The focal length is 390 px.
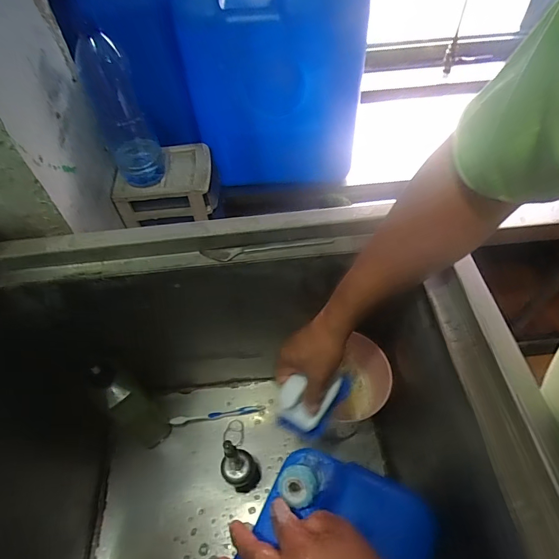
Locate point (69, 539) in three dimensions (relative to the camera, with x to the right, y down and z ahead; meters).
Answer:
(-0.347, 0.429, 0.637)

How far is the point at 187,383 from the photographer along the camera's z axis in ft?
2.676

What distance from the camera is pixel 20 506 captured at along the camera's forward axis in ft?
2.054

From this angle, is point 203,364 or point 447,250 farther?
point 203,364

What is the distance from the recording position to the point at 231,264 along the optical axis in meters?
0.493

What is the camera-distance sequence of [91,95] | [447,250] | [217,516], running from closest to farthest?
1. [447,250]
2. [91,95]
3. [217,516]

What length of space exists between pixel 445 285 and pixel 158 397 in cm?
60.9

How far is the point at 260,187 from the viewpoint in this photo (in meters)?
0.917

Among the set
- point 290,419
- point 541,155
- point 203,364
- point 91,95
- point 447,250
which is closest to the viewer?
point 541,155

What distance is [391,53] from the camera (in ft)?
4.104

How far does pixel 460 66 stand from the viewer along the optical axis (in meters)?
1.231

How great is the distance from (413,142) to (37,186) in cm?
107.7

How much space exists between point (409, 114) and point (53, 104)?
3.248 ft

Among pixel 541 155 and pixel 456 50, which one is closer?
pixel 541 155

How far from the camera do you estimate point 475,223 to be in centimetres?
37.4

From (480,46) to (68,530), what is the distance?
163.7 centimetres

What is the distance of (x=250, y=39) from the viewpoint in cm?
64.5

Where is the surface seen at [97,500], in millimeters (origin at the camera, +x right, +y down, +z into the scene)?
(-325, 394, 688)

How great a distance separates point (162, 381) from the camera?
80.7 cm

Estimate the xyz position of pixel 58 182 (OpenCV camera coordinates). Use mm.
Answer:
(-288, -126, 503)

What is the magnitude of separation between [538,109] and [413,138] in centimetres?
105.9

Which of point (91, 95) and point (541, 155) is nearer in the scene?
point (541, 155)

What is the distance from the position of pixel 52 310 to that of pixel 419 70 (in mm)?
1291
